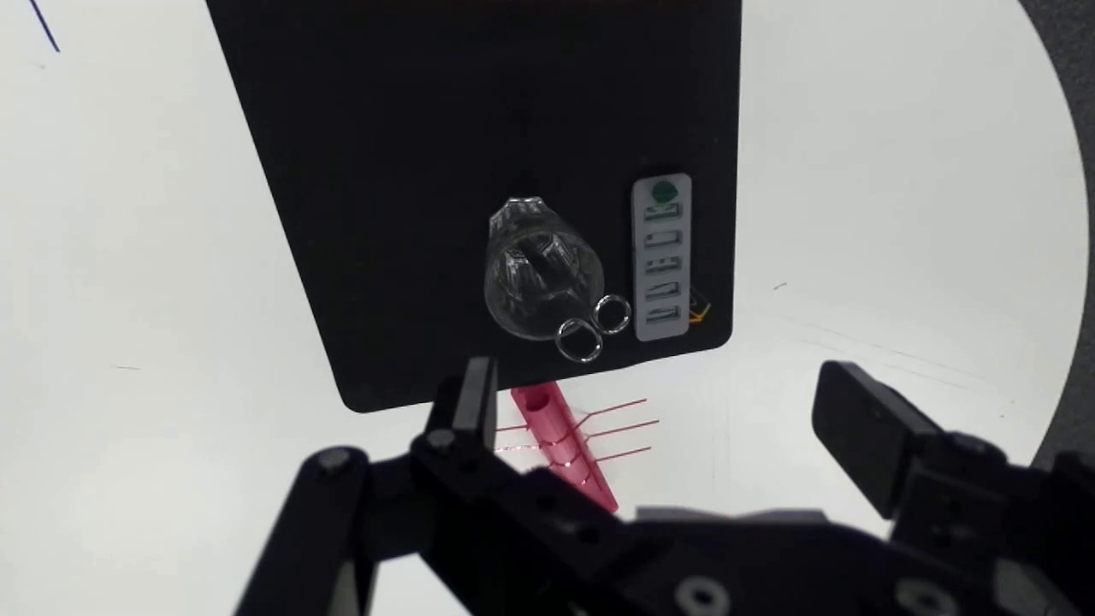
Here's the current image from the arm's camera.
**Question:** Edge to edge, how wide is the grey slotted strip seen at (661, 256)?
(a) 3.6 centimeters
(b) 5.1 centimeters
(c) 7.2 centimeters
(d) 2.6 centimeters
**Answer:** (b)

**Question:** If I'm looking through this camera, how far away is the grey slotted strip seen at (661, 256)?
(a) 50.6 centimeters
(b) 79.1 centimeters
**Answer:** (a)

